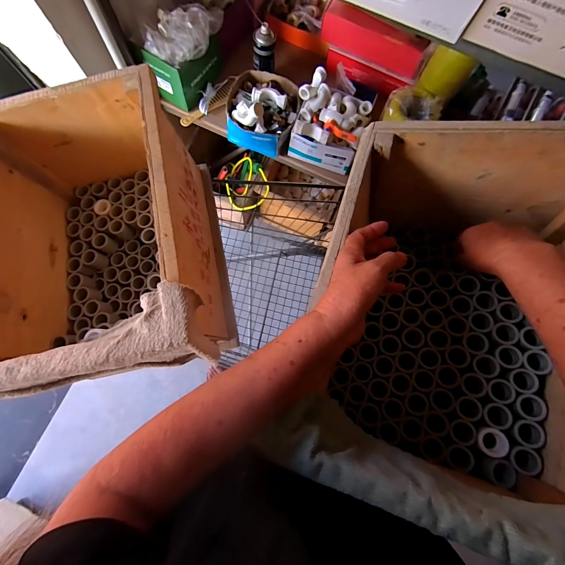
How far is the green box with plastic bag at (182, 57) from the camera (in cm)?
83.0
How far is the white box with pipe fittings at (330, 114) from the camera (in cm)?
85.4
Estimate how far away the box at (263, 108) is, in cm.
84.0
